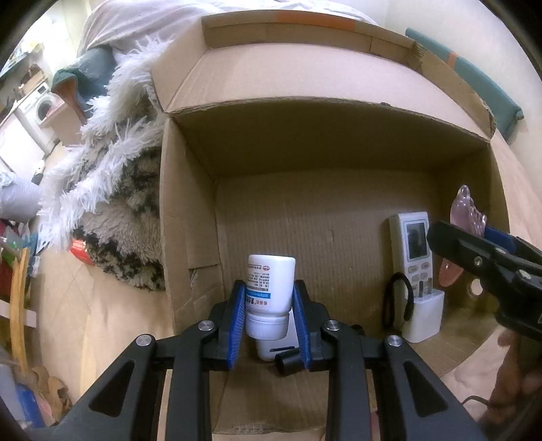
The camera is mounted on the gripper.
Which is closest to the camera between the spot at (122, 115) and the blue-banded label?
The blue-banded label sits closer.

Looking at this photo, what's the depth of the spot at (299, 148)? A rough figure will do.
It's roughly 0.15m from the lens.

Does the camera see the open brown cardboard box at pixel (190, 221) from a shorter distance than the spot at (336, 154)?
Yes

camera to the spot at (438, 252) distance pls
A rough figure will do.
0.09m from the camera.

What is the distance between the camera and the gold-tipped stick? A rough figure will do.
I'd need a view that shows the gold-tipped stick, and this one doesn't.

Report the depth value at the grey screen. A rough figure will do.
The grey screen sits about 0.17m away.

